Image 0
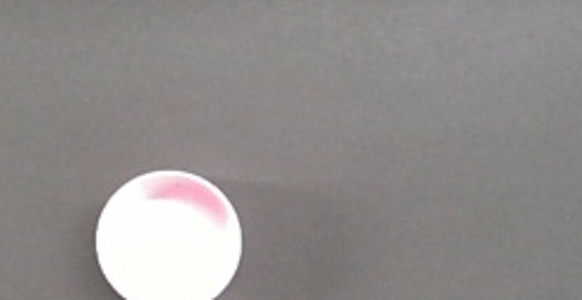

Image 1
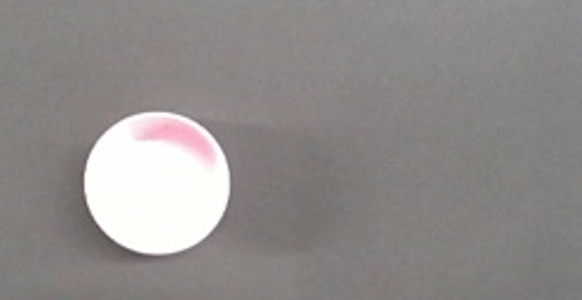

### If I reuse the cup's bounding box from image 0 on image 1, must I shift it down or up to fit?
up

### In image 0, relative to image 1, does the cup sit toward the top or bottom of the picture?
bottom

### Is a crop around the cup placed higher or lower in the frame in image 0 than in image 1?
lower

